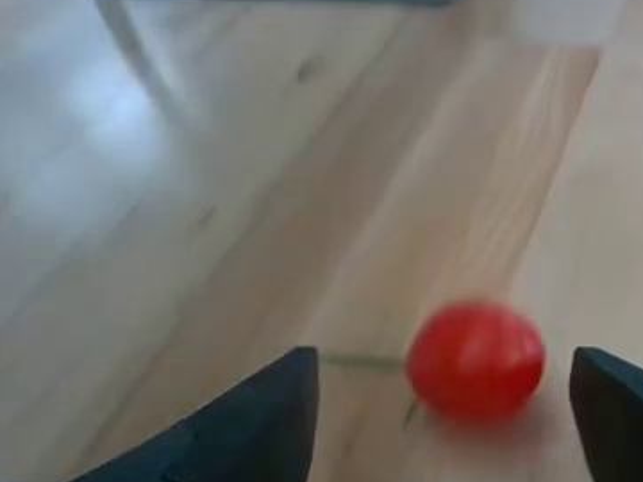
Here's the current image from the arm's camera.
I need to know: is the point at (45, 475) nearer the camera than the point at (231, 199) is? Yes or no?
yes
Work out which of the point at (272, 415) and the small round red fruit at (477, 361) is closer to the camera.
the point at (272, 415)
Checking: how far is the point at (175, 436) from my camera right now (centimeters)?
7.1 centimeters
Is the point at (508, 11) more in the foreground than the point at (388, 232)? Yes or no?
no
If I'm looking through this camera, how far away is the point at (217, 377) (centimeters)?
14.0 centimeters
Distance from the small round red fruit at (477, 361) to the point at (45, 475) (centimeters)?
10.1 centimeters
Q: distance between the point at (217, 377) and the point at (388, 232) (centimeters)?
5.6 centimeters
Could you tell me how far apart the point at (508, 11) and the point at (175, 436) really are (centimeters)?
19.5 centimeters
